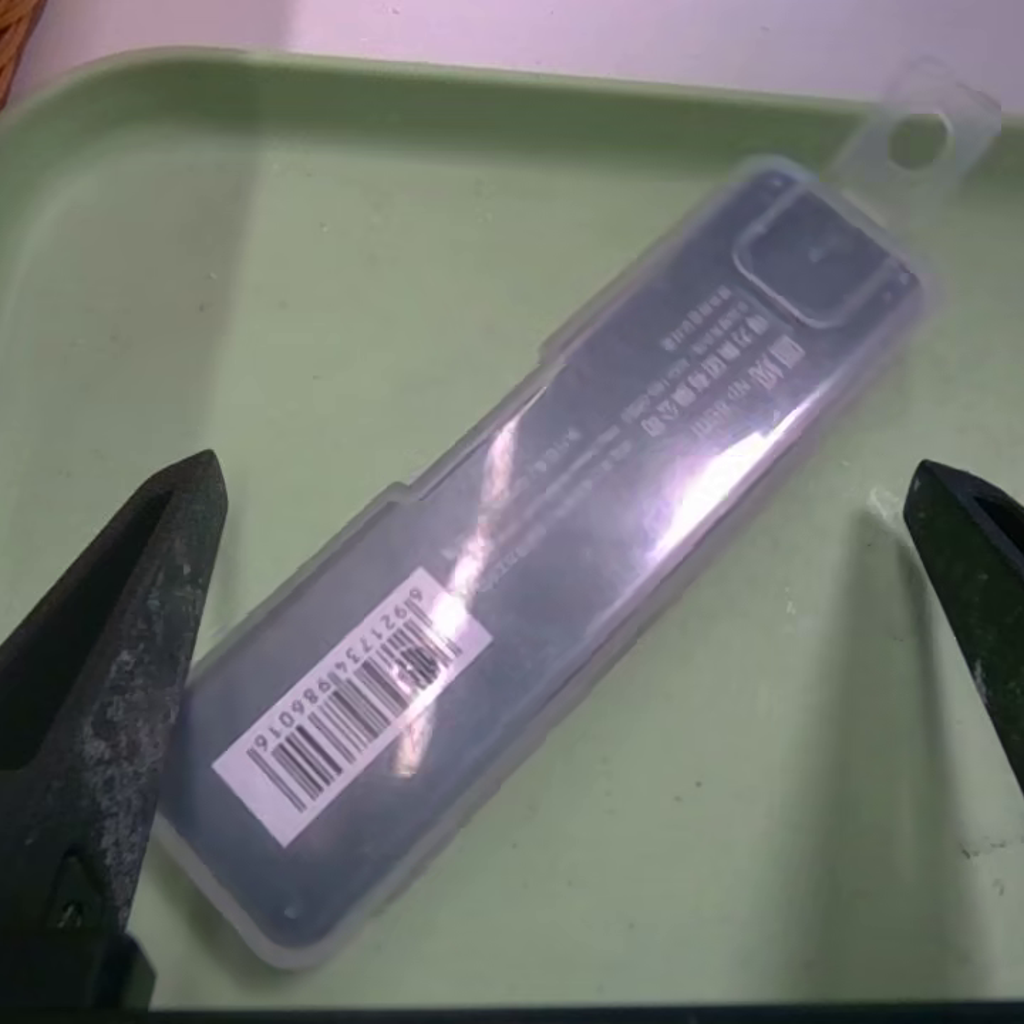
Prompt: Jaw opening for the white barcode sticker at x=353, y=708?
Response: Approximately 1.3 centimeters.

Prompt: Along whichever side is longest, how long is the white barcode sticker at x=353, y=708?
Response: Approximately 3.4 centimeters.

Prompt: Range to the white barcode sticker at x=353, y=708?
Response: Approximately 11.0 centimeters.

